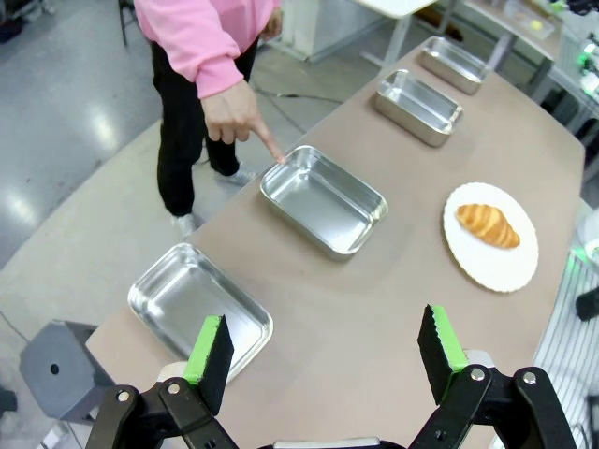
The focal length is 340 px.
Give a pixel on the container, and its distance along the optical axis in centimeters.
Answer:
(323,199), 57.8 centimeters

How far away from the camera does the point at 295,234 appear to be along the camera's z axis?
54.5 cm

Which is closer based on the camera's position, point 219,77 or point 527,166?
point 219,77

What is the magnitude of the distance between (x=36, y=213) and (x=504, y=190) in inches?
81.71

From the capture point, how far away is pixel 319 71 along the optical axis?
2.087 metres

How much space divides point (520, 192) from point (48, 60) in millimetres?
3310

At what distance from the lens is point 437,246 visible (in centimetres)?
56.0

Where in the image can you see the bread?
(487, 225)

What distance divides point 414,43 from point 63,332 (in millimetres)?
2873

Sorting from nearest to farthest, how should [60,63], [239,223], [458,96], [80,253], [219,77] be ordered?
[219,77]
[239,223]
[458,96]
[80,253]
[60,63]

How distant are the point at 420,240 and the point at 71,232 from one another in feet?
5.386

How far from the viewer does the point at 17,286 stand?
1.298 meters

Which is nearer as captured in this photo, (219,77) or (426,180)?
(219,77)

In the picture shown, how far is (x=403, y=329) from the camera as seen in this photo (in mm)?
491

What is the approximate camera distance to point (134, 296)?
1.376ft

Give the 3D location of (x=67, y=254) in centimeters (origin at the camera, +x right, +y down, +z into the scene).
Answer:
(-115.2, 12.6, 141.2)

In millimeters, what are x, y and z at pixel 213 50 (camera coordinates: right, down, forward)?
(-130, -272, 453)

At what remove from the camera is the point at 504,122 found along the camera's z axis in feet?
2.431

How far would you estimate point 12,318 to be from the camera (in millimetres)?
1224
